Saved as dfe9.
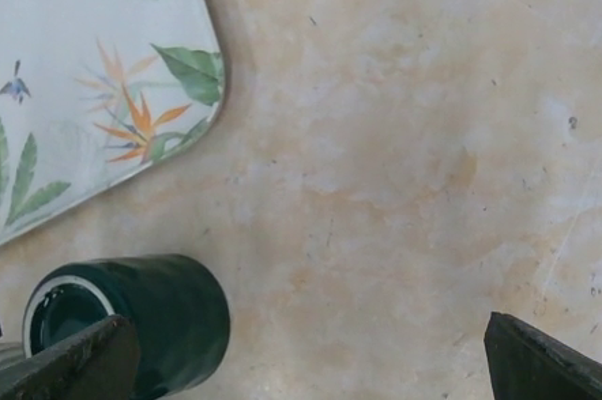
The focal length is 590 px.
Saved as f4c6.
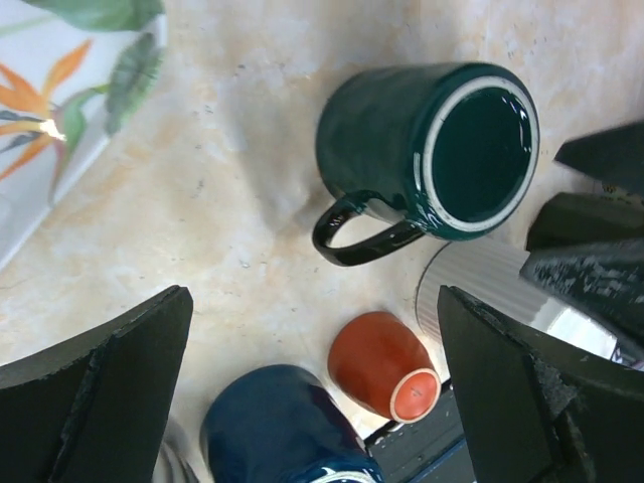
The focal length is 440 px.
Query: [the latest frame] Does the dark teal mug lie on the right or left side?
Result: right
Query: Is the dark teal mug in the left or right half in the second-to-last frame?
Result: left
